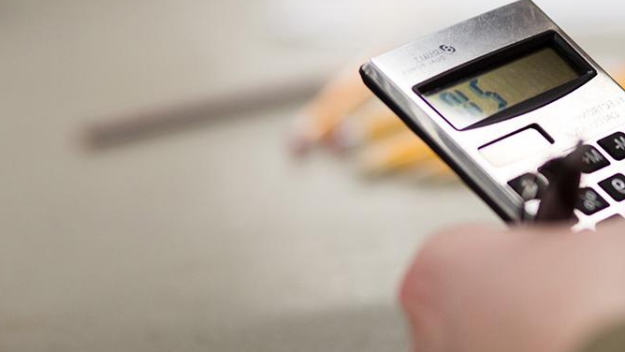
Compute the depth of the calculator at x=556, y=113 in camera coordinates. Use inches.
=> Around 16.3 in.
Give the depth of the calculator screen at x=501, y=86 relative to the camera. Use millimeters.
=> 413 mm, roughly.
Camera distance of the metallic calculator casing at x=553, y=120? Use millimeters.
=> About 413 mm from the camera.
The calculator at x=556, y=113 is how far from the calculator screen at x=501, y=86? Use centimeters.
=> About 1.5 cm apart.
